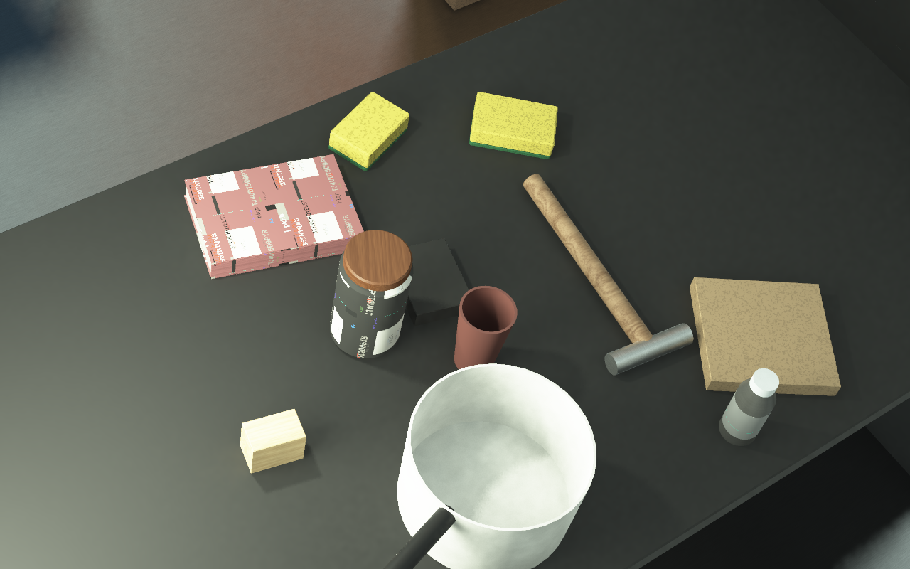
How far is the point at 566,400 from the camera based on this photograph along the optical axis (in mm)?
1700

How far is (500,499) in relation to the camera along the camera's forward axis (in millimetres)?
1738

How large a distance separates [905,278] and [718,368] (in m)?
0.324

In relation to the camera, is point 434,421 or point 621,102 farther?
point 621,102

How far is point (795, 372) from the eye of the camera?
1878 mm

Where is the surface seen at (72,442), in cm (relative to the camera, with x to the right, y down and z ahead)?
(-41.2, 17.0, 170.4)

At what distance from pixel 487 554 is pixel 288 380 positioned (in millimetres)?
318

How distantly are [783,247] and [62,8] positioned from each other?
1503mm

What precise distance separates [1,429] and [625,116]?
908 millimetres

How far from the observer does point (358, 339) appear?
1.788 meters

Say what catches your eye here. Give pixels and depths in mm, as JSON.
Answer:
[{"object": "book", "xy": [271, 215], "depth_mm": 1886}, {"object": "box", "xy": [763, 334], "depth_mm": 1904}]

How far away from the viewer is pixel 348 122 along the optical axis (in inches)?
78.20

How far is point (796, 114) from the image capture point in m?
2.162

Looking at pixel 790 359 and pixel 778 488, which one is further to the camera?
pixel 778 488

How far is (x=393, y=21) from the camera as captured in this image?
2999 mm

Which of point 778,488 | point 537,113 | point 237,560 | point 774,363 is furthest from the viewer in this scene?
point 778,488

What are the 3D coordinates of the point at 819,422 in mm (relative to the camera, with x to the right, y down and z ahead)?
(430, 163, 1868)

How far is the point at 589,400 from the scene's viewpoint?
1.837m
